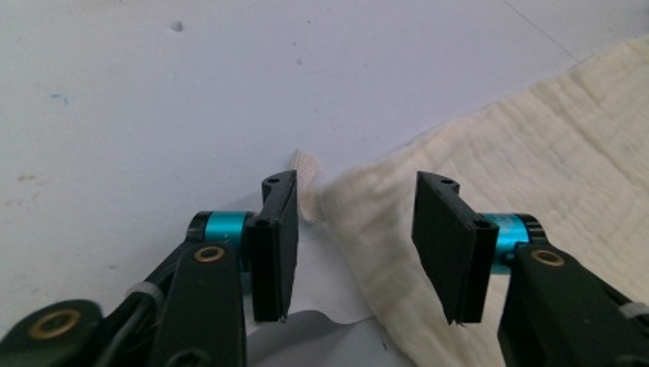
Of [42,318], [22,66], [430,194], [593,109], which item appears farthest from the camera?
[593,109]

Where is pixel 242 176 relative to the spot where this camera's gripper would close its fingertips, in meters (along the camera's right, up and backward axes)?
(-0.040, 0.009, -0.008)

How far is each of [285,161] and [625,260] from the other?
0.456ft

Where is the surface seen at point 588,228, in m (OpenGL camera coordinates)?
(0.109, -0.019, -0.135)

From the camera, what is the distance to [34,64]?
0.13 m

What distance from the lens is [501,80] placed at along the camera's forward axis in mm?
174

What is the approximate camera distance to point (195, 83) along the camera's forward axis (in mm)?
138

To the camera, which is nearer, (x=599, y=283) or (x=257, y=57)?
(x=599, y=283)

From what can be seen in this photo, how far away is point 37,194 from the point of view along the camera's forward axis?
0.345 feet

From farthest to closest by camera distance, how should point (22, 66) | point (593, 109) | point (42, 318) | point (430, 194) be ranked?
point (593, 109), point (22, 66), point (430, 194), point (42, 318)

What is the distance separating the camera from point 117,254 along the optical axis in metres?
0.10

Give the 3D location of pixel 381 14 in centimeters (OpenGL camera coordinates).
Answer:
(3.3, 9.4, -18.5)

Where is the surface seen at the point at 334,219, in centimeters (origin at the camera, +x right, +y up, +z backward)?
(0.4, -1.3, -11.8)

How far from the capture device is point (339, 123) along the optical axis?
0.14 metres

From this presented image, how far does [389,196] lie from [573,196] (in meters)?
0.08

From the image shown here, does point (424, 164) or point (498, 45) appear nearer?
point (424, 164)

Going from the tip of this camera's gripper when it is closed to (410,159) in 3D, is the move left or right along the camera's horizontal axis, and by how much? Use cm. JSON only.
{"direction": "right", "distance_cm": 2.6}

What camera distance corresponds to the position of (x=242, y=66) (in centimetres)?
14.7

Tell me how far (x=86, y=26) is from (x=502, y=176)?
7.56 inches

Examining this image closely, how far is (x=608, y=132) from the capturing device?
16.8cm

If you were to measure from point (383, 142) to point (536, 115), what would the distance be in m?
0.09

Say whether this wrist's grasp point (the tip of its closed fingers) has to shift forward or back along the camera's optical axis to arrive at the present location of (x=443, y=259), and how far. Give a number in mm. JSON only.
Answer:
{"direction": "back", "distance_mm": 32}

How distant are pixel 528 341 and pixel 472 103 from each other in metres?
0.12

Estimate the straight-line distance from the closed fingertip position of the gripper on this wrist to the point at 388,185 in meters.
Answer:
0.02

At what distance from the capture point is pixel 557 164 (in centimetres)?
15.0

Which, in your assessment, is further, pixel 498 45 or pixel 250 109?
pixel 498 45

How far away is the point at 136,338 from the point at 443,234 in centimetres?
6.8
